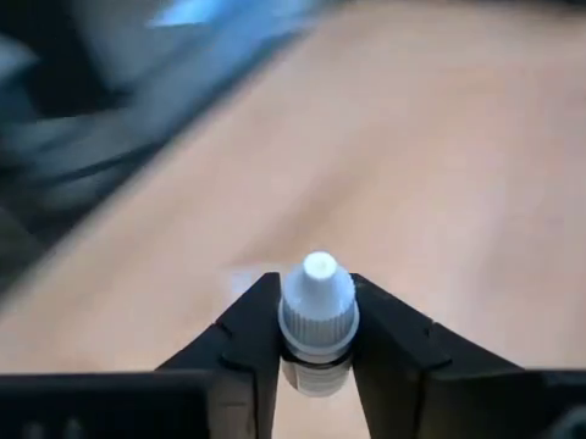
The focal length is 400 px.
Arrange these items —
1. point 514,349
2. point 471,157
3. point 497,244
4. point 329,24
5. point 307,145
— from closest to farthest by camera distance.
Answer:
point 514,349 < point 497,244 < point 471,157 < point 307,145 < point 329,24

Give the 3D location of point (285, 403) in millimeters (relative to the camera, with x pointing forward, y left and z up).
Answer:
(157, 3, -73)

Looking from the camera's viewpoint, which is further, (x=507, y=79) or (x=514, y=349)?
(x=507, y=79)

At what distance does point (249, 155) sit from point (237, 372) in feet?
0.708

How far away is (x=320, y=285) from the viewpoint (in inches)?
3.04

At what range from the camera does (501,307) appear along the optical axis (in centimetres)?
17.5

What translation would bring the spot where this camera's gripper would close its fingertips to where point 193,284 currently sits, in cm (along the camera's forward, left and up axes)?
(9.0, 5.6, -1.4)

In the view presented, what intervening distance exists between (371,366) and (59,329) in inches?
6.78

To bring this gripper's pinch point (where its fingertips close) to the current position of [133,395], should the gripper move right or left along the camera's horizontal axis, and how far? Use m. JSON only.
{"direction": "left", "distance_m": 0.020}

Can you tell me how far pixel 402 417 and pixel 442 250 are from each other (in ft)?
0.465

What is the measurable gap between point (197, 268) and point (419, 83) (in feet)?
0.693

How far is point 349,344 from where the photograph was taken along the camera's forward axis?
8.3 centimetres

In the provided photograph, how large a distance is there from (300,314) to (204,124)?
24.1cm

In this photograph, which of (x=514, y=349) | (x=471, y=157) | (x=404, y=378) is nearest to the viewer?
(x=404, y=378)

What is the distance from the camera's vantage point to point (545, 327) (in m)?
0.167

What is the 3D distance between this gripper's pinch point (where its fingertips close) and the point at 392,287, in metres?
0.088

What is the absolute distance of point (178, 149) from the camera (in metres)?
0.275

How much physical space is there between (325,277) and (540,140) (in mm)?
224

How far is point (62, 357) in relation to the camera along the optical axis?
0.180m

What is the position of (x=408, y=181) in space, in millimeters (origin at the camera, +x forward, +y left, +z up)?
(232, -66, 22)

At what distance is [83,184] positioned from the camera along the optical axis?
0.260 meters

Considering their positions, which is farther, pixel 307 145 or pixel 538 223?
pixel 307 145

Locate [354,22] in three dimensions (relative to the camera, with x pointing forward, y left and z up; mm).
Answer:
(377, -58, 187)

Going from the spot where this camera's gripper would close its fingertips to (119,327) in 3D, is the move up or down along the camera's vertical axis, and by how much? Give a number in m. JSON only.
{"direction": "down", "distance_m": 0.033}

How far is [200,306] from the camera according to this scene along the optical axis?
190mm

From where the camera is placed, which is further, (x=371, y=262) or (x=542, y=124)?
(x=542, y=124)

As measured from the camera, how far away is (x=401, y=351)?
2.63 inches
